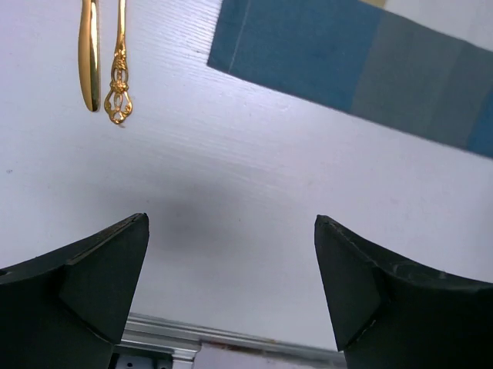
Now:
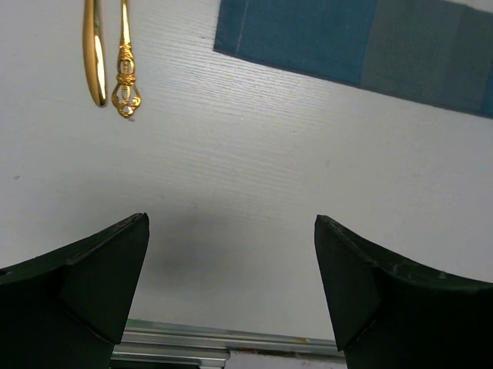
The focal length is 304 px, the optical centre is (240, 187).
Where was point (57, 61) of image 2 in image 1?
[53, 64]
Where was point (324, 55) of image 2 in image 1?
[317, 79]
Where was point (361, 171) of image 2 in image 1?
[342, 193]
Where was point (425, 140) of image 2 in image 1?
[408, 169]
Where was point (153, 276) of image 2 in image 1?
hidden
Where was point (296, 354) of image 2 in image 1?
[263, 351]
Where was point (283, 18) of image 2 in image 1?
[279, 38]
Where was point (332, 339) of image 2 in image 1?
[297, 342]
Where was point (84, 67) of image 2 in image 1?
[79, 71]
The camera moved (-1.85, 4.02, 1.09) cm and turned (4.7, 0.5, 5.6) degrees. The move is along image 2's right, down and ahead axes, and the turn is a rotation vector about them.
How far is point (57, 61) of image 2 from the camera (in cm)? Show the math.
Match in image 1: (53, 64)
Lens distortion: small
Corrected for the turn = (53, 64) rotated by (-4.7, -0.5, -5.6) degrees = (45, 110)
Shift in y = 110 - 61 = 49 px
Pixels from centre = 110 - 187 = -77 px
Depth = (focal length * move down - pixels from centre * move ahead) / shift = (304 * 4.02 - (-77) * 1.09) / 49 = (1222.08 - (-83.93)) / 49 = 1306.01 / 49 = 26.7 cm
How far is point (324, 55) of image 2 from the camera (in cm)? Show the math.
Match in image 1: (317, 79)
Lens distortion: small
Corrected for the turn = (317, 79) rotated by (-4.7, -0.5, -5.6) degrees = (303, 100)
Shift in y = 100 - 55 = 45 px
Pixels from centre = 100 - 187 = -87 px
Depth = (focal length * move down - pixels from centre * move ahead) / shift = (304 * 4.02 - (-87) * 1.09) / 45 = (1222.08 - (-94.83)) / 45 = 1316.91 / 45 = 29.3 cm
